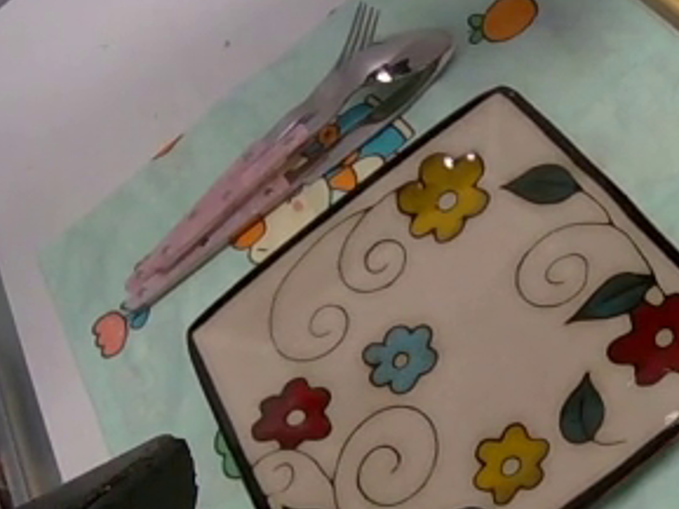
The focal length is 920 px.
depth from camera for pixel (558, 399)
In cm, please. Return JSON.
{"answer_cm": 36.9}
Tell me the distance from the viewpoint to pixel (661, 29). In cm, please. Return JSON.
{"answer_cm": 45.5}
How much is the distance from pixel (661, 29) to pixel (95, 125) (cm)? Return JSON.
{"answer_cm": 38.8}
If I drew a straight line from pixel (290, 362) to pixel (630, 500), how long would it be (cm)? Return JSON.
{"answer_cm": 18.3}
